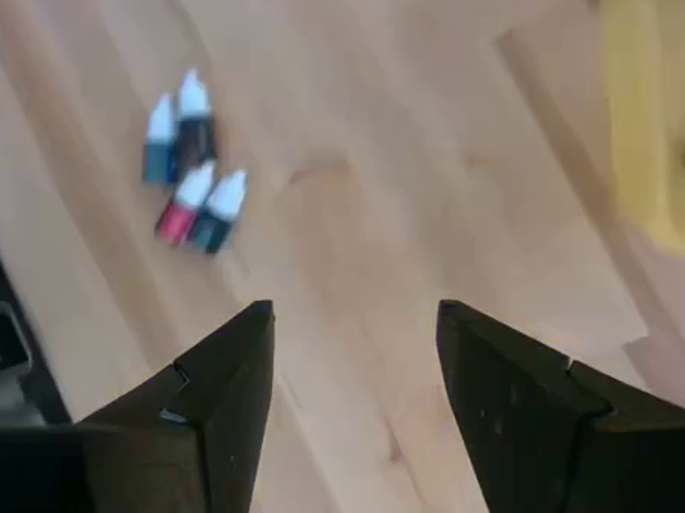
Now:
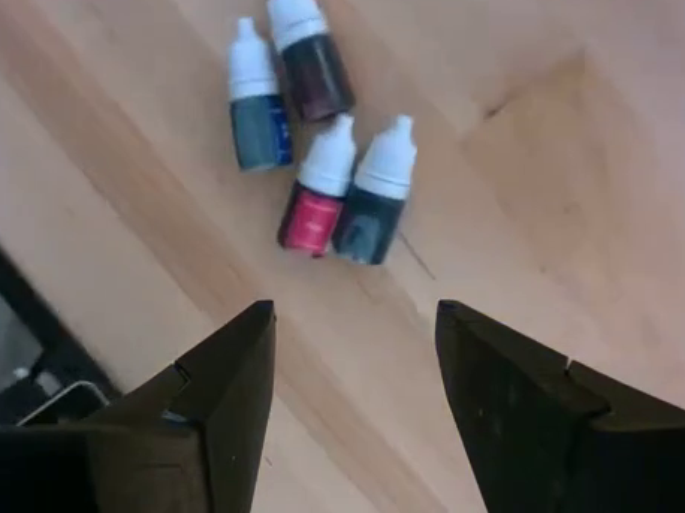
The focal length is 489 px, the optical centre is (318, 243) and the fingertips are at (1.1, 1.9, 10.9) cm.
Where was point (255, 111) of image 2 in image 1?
[158, 149]
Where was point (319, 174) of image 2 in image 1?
[187, 194]
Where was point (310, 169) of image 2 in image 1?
[182, 190]
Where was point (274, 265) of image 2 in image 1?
[152, 249]
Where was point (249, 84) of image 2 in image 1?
[158, 134]
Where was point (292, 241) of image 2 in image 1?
[162, 233]
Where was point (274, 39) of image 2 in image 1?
[178, 112]
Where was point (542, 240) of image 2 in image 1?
[313, 268]
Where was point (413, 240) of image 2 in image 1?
[238, 249]
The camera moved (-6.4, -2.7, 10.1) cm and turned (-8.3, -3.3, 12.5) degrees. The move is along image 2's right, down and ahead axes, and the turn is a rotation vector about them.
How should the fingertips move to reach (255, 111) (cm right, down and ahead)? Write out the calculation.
Same point in image 1: (158, 149)
Lens distortion: small
Corrected for the turn = (158, 149) rotated by (8.3, 3.3, -12.5) degrees = (159, 111)
Disparity in x = 159 - 255 = -96 px
Pixels from centre = 159 - 318 = -159 px
Depth = (focal length * move right - pixels from centre * move ahead) / disparity = (489 * (-6.4) - (-159) * 10.1) / (-96) = (-3129.6 - (-1605.9)) / (-96) = -1523.7 / (-96) = 15.9 cm
Right of the camera = (x - centre x) * depth / focal length = (255 - 318) * 15.9 / 489 = -2.0 cm
Down from the camera = (y - centre y) * depth / focal length = (111 - 243) * 15.9 / 489 = -4.3 cm
From the fingertips = (right, down, depth) - fingertips = (-2.0, -4.3, 15.9) - (1.1, 1.9, 10.9) = (-3.1, -6.2, 5.0) cm
Between the fingers? no
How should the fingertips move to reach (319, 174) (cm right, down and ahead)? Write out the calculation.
Same point in image 1: (187, 194)
Lens distortion: small
Corrected for the turn = (187, 194) rotated by (8.3, 3.3, -12.5) degrees = (199, 150)
Disparity in x = 199 - 319 = -120 px
Pixels from centre = 199 - 318 = -119 px
Depth = (focal length * move right - pixels from centre * move ahead) / disparity = (489 * (-6.4) - (-119) * 10.1) / (-120) = (-3129.6 - (-1201.9)) / (-120) = -1927.7 / (-120) = 16.1 cm
Right of the camera = (x - centre x) * depth / focal length = (319 - 318) * 16.1 / 489 = 0.0 cm
Down from the camera = (y - centre y) * depth / focal length = (174 - 243) * 16.1 / 489 = -2.3 cm
From the fingertips = (right, down, depth) - fingertips = (0.0, -2.3, 16.1) - (1.1, 1.9, 10.9) = (-1.1, -4.2, 5.2) cm
Between the fingers? no
